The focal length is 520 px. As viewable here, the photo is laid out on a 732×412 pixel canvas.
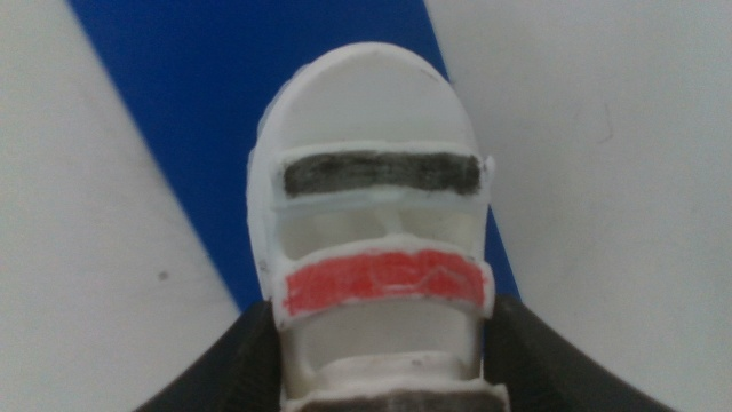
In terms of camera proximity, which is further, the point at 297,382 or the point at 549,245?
the point at 549,245

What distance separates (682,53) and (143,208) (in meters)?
0.201

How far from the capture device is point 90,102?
147mm

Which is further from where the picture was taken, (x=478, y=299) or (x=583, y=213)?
(x=583, y=213)

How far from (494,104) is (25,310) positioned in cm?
16.3

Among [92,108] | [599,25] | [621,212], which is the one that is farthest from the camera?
[621,212]

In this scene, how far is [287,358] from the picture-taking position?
0.106 meters

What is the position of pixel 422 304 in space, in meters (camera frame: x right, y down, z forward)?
(0.010, 0.019, 0.101)

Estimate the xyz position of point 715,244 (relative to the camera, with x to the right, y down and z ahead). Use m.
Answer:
(0.149, 0.016, 0.226)

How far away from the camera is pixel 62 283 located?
155 millimetres

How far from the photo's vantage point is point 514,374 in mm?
99

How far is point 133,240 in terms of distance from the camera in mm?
158

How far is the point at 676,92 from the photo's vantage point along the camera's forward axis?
0.662ft

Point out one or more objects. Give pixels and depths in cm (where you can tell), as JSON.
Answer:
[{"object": "shoe", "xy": [378, 247], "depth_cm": 10.1}, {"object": "blue mat", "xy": [217, 103]}]

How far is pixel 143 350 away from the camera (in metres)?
0.166

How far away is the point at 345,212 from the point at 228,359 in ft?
0.116

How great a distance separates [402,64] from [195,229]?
85 mm

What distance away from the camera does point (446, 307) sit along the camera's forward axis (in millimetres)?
104
